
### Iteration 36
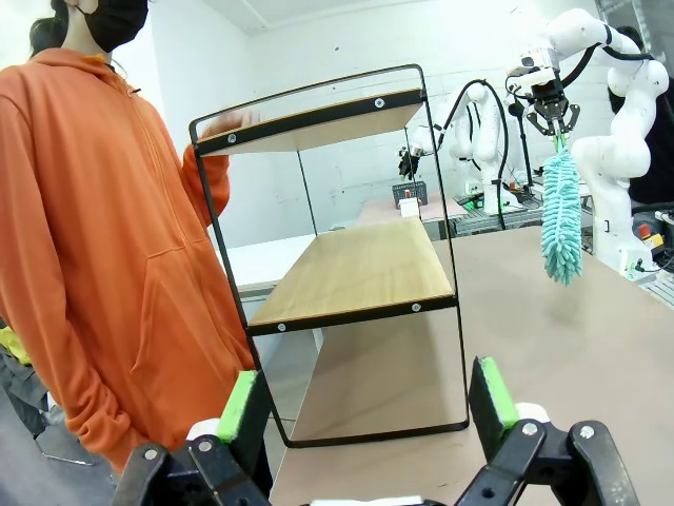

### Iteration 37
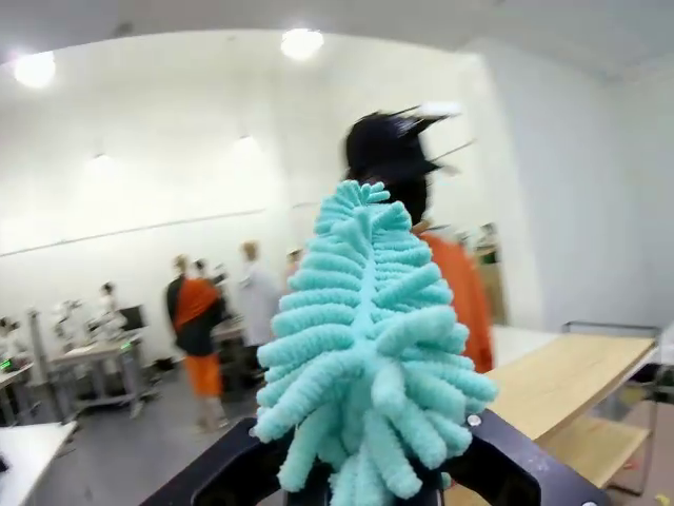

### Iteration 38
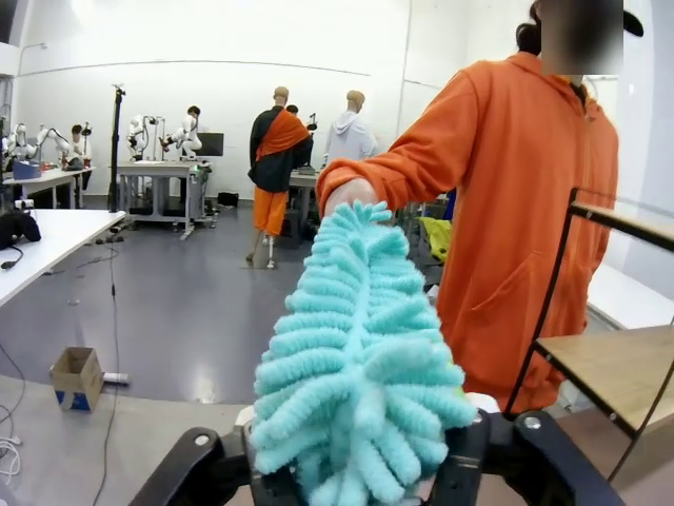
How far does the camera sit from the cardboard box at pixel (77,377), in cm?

The camera is 135.6 centimetres from the cardboard box at pixel (77,377).

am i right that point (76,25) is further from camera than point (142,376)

yes

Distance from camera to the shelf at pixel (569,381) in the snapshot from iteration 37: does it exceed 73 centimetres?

no

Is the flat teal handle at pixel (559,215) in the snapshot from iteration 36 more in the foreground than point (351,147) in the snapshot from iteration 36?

yes

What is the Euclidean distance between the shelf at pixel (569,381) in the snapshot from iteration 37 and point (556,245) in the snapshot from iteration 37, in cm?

191.0 centimetres

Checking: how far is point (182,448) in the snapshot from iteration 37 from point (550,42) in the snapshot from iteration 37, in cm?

It's about 430.7 centimetres.

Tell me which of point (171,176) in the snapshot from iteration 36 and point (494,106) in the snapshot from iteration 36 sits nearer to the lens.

Pretty sure it's point (171,176) in the snapshot from iteration 36.

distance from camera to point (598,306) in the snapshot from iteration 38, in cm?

Around 105.3 centimetres.

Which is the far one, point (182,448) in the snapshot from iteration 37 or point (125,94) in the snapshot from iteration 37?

Point (125,94) in the snapshot from iteration 37 is deeper.

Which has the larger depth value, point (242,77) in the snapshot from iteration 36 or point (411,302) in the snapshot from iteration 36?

I'd go with point (242,77) in the snapshot from iteration 36.

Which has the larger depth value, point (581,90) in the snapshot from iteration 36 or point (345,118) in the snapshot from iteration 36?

The more distant is point (581,90) in the snapshot from iteration 36.

